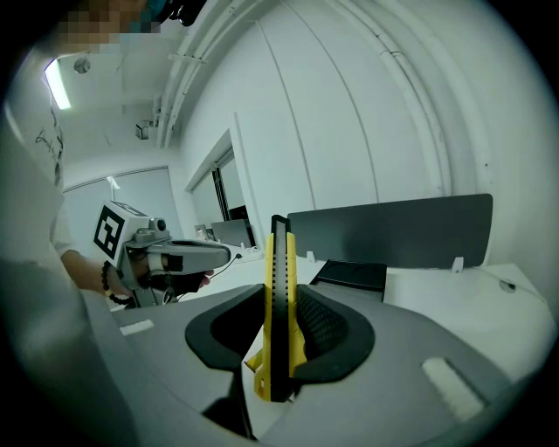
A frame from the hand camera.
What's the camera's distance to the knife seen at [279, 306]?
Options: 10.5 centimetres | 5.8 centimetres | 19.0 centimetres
10.5 centimetres
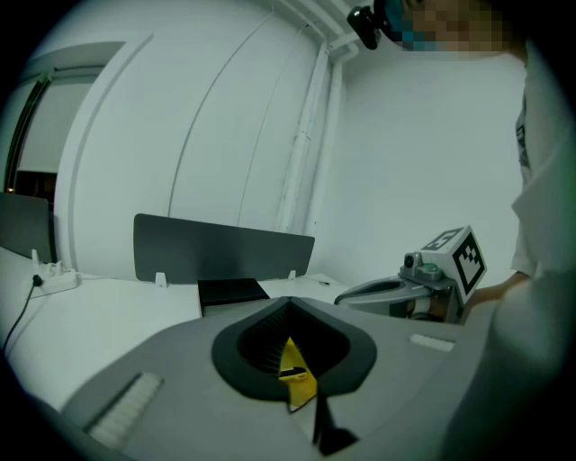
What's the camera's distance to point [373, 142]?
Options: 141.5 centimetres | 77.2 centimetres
77.2 centimetres
